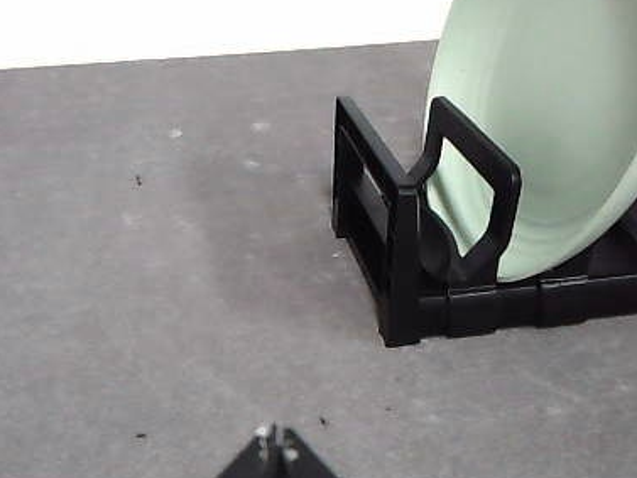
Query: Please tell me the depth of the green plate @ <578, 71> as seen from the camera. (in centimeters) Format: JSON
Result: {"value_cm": 36.8}
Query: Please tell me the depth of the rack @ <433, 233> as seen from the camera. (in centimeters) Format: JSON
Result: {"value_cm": 38.0}
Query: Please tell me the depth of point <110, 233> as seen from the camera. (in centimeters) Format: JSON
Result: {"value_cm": 42.8}
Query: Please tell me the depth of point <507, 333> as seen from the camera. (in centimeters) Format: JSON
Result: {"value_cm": 35.1}
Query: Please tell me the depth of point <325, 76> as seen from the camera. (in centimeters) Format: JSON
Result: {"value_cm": 66.9}
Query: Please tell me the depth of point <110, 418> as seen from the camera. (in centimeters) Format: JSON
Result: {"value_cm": 29.7}
